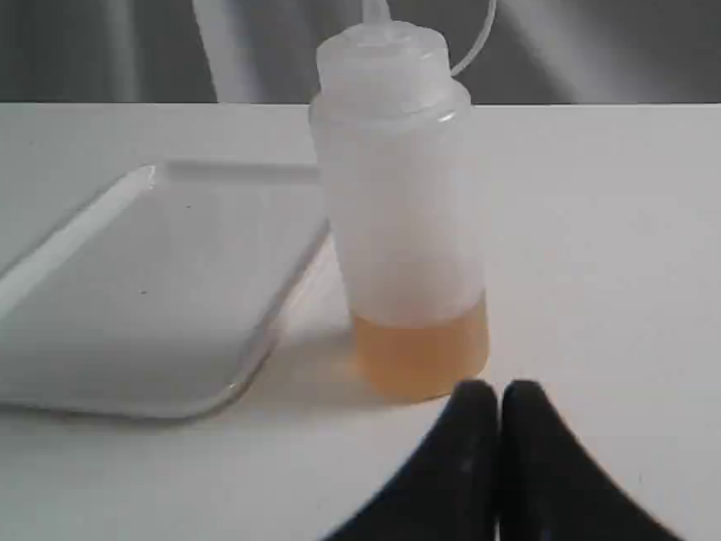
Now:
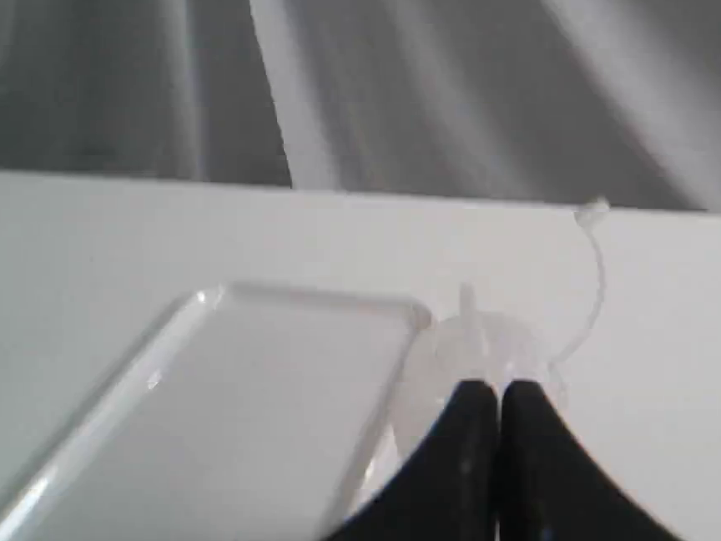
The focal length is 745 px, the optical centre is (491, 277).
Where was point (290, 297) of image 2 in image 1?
[229, 172]
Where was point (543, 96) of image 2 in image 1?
[476, 67]
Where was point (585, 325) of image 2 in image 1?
[513, 178]
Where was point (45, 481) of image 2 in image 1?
out of view
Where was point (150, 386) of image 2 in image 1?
[90, 235]
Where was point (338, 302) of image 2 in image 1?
[276, 173]
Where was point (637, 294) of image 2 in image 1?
[561, 156]
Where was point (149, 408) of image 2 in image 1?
[89, 252]
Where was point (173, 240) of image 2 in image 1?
[113, 141]
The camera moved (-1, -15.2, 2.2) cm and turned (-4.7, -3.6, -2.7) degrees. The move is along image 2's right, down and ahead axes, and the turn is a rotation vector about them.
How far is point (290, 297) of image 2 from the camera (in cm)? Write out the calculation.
In image 1: (229, 172)
Lens distortion: small
With the camera's turn undone = (229, 172) rotated by (4.7, 3.6, 2.7) degrees = (284, 100)
Shift in y = 100 - 297 = -197 px
Pixels from centre = 100 - 277 = -177 px
Depth = (focal length × move down - pixels from centre × move ahead) / shift = (745 × (-15.2) - (-177) × 2.2) / (-197) = (-11324 - (-389.4)) / (-197) = -10934.6 / (-197) = 55.5 cm
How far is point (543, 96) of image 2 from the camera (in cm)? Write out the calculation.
In image 1: (476, 67)
Lens distortion: small
With the camera's turn undone = (476, 67) rotated by (4.7, 3.6, 2.7) degrees = (535, 0)
Shift in y = 0 - 96 = -96 px
Pixels from centre = 0 - 277 = -277 px
Depth = (focal length × move down - pixels from centre × move ahead) / shift = (745 × (-15.2) - (-277) × 2.2) / (-96) = (-11324 - (-609.4)) / (-96) = -10714.6 / (-96) = 111.6 cm
